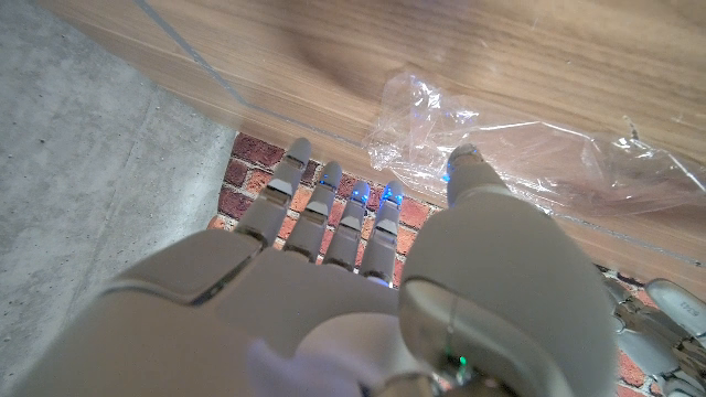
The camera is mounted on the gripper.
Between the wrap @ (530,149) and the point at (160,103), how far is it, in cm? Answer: 62.5 centimetres.
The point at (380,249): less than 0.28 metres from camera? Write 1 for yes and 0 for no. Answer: 1
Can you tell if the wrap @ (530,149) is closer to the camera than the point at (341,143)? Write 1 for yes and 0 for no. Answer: 1
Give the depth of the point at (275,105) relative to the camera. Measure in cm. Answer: 32.8 centimetres.
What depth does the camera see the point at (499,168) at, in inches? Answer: 10.2 inches.
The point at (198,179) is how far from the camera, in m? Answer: 0.656 metres.
